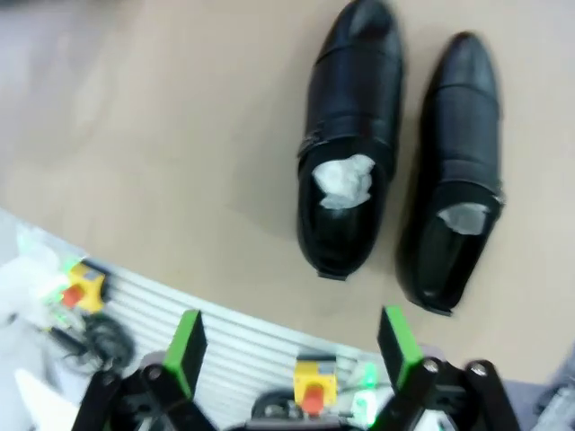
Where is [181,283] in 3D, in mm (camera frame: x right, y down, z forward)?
(-138, 79, 402)

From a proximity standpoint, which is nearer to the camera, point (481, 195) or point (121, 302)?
point (481, 195)

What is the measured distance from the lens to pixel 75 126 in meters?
0.36

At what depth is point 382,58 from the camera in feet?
0.83

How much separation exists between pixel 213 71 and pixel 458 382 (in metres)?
0.35

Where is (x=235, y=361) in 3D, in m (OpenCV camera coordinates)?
(-0.103, 0.274, 0.597)

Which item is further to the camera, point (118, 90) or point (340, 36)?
point (118, 90)

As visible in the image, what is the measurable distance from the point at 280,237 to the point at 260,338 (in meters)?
0.29

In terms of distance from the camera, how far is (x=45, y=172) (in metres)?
0.39

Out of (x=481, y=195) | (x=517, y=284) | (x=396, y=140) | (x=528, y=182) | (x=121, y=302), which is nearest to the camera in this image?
(x=481, y=195)

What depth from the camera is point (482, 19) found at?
259 millimetres

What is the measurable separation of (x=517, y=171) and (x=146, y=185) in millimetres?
433

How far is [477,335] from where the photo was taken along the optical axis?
0.36m

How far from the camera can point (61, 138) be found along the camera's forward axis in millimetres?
374

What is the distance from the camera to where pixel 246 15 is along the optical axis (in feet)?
0.99

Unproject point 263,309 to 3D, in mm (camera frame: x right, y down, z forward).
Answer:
(-30, 107, 392)

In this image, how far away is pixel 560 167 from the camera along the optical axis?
28.4 cm

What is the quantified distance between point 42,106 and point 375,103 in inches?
18.10

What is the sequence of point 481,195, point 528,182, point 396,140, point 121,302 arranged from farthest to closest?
point 121,302 > point 528,182 > point 396,140 > point 481,195

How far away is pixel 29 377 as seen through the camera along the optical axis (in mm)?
663

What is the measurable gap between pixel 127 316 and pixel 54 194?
1.059 ft

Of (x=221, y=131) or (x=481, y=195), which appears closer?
(x=481, y=195)

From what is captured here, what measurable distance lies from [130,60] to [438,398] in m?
0.43
